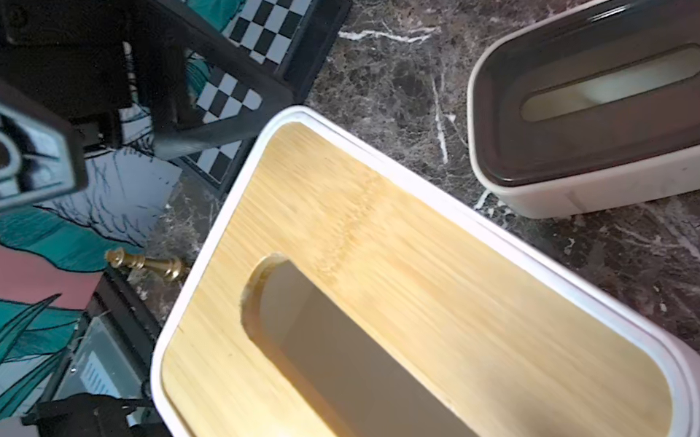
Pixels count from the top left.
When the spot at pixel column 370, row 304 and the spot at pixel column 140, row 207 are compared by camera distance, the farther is the spot at pixel column 140, row 207.
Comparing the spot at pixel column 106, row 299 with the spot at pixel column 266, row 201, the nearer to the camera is the spot at pixel column 266, row 201.
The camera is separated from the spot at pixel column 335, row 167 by 17.9 cm.
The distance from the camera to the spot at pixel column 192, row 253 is 66.0 cm.
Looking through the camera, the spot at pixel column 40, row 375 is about 78.7 cm away.
